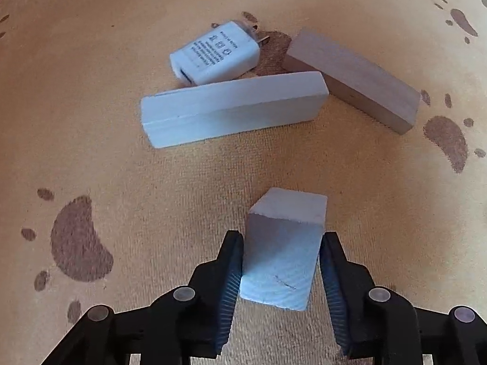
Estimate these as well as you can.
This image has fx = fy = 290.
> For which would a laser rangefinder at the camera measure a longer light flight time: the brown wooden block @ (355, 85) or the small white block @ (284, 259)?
the brown wooden block
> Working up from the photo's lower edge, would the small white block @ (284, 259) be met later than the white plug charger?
no
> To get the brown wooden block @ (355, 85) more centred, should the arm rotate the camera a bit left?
no
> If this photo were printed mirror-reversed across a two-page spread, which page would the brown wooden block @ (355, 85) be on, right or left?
left
